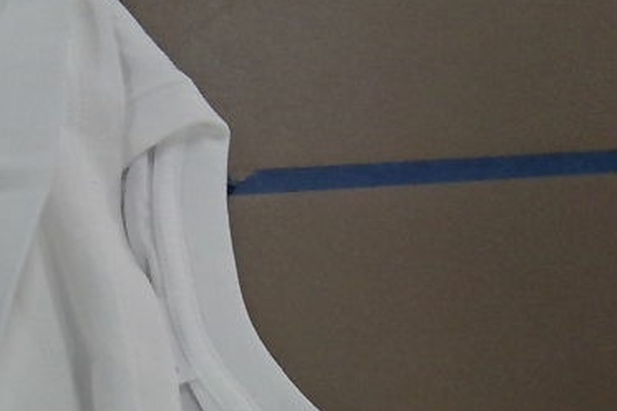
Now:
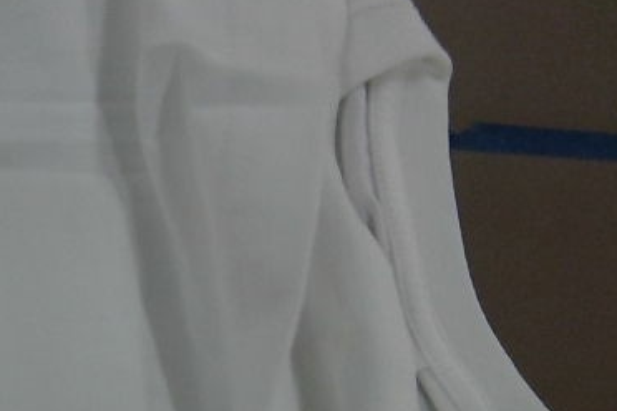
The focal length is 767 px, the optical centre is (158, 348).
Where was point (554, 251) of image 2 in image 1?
[347, 271]
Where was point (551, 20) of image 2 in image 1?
[353, 71]
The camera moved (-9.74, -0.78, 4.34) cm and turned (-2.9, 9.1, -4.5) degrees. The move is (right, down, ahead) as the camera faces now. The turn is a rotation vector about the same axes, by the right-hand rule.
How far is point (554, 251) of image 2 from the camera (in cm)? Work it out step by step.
In image 1: (347, 271)
Lens distortion: small
Corrected for the turn = (347, 271) rotated by (2.9, -9.1, 4.5) degrees = (229, 244)
Parallax in x = 229 − 554 = -325 px
Pixels from centre = 229 − 158 = 71 px
Depth = (focal length × move right − pixels from centre × move ahead) / parallax = (767 × (-9.74) − 71 × 4.34) / (-325) = (-7470.58 − 308.14) / (-325) = -7778.72 / (-325) = 23.9 cm
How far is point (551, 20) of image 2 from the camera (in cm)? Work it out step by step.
In image 1: (353, 71)
Lens distortion: small
Corrected for the turn = (353, 71) rotated by (2.9, -9.1, 4.5) degrees = (252, 47)
Parallax in x = 252 − 551 = -299 px
Pixels from centre = 252 − 158 = 94 px
Depth = (focal length × move right − pixels from centre × move ahead) / parallax = (767 × (-9.74) − 94 × 4.34) / (-299) = (-7470.58 − 407.96) / (-299) = -7878.54 / (-299) = 26.3 cm
